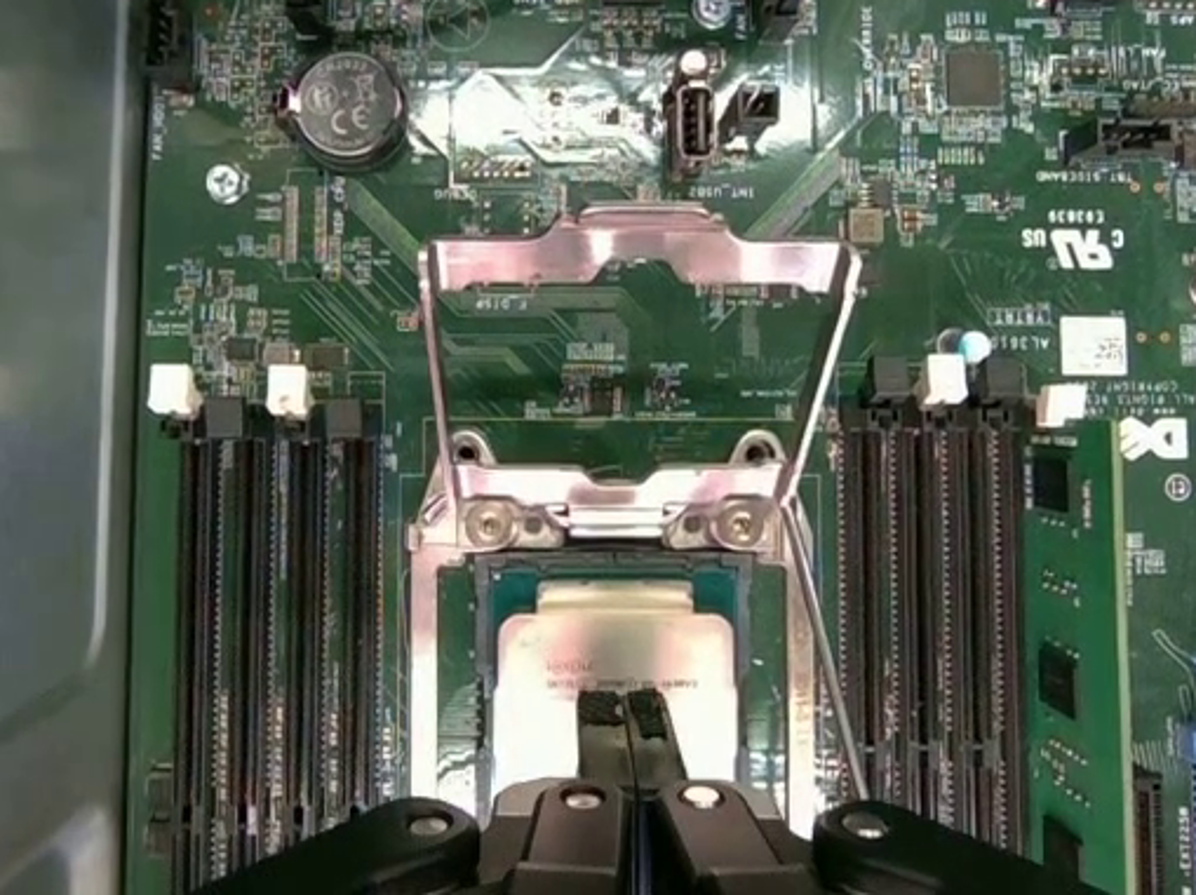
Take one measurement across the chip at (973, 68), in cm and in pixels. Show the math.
Actual span ≈ 1.2 cm
Endpoints: (973, 48), (973, 106)
Apparent span = 106 − 48 = 58 px
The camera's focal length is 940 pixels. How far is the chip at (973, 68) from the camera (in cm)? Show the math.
Distance = focal length × actual span ÷ apparent span = 940 × 1.2 ÷ 58 = 19.4 cm
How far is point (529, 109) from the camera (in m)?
0.18
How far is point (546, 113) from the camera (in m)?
0.18
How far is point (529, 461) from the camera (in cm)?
17.7
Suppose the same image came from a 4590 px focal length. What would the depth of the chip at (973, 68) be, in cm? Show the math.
Distance = focal length × actual span ÷ apparent span = 4590 × 1.2 ÷ 58 = 95.0 cm
